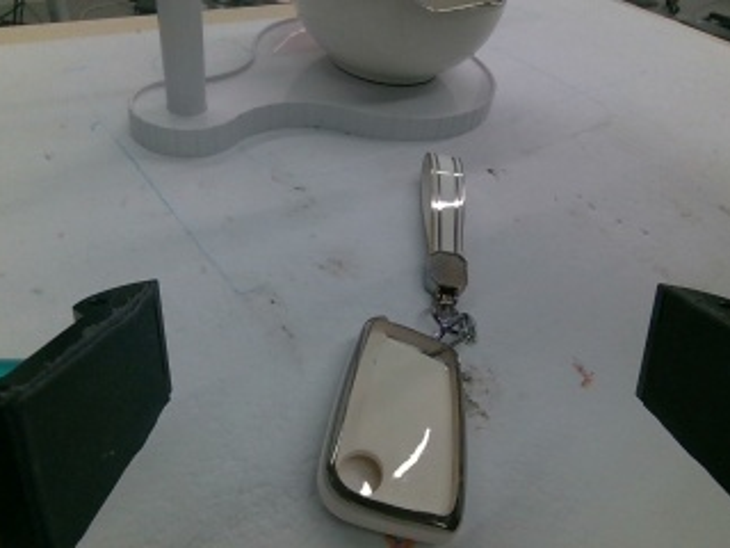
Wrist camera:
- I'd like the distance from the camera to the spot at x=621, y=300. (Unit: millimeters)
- Looks like 228 mm.
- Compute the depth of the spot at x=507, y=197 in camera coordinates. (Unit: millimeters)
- About 274 mm from the camera.
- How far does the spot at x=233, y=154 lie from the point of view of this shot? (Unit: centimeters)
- 26.1 cm.
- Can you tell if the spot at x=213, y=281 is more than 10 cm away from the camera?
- Yes
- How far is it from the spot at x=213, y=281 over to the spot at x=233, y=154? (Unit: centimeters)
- Close to 9.3 cm.
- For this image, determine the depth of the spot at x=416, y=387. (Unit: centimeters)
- Somewhere near 16.2 cm.
